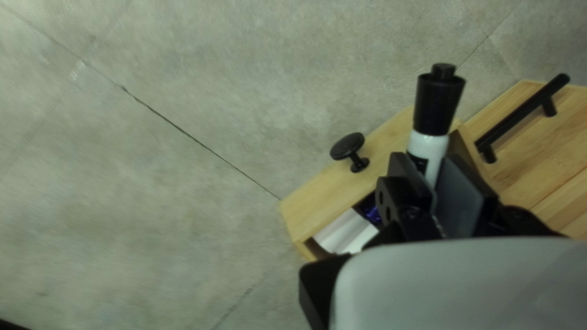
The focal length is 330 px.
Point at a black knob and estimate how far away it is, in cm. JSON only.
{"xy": [345, 148], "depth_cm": 25.6}
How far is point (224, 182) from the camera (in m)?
0.38
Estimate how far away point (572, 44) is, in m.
0.41
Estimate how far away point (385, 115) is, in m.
0.39
